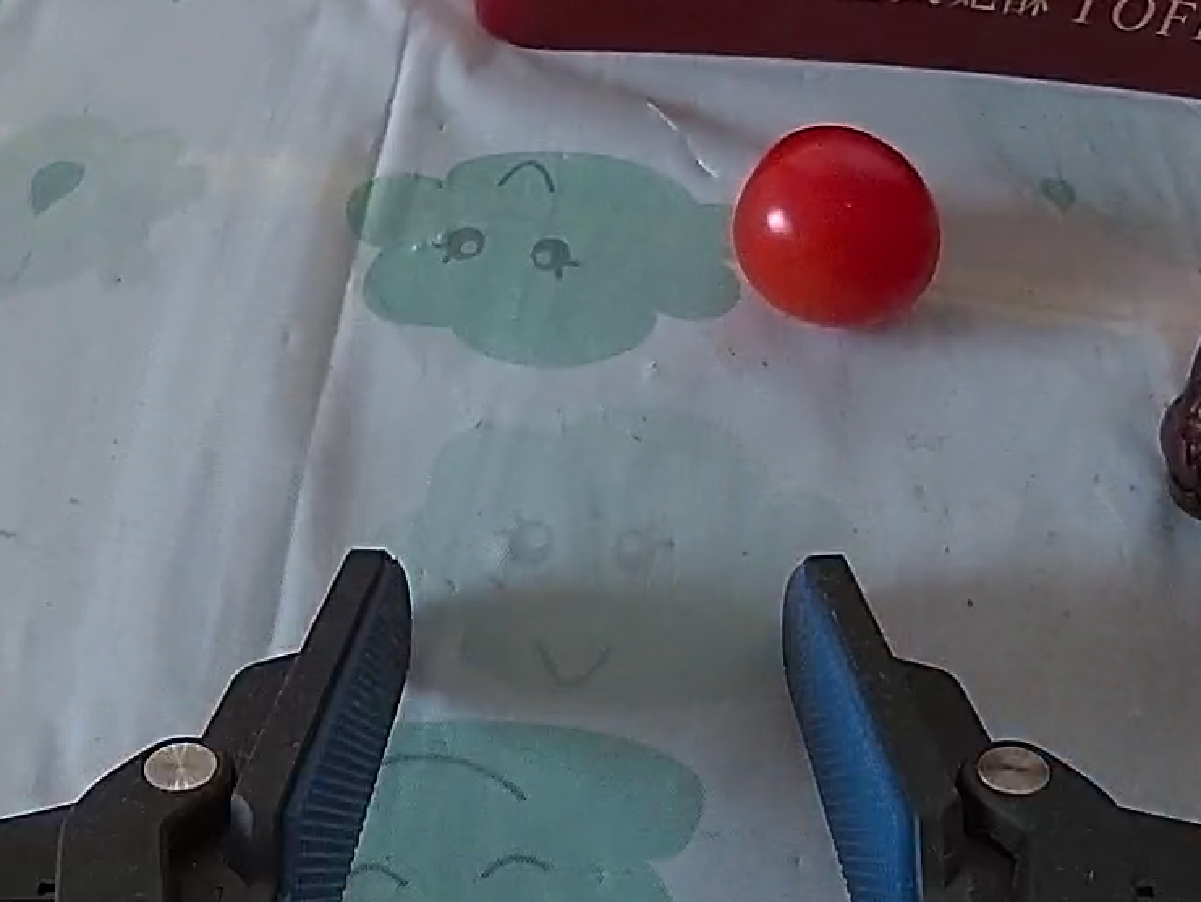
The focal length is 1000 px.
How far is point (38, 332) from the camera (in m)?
0.152
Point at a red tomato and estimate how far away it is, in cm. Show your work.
Pixel: (832, 224)
Edges: (745, 183), (930, 275)
Apparent span = √((930 - 745)² + (275 - 183)²) = 207 px
True span ≈ 3.1 cm
Distance = focal length × true span / apparent span = 1000 × 3.1 / 207 = 15.0 cm
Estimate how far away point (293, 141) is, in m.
0.178
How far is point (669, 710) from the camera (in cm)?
12.0
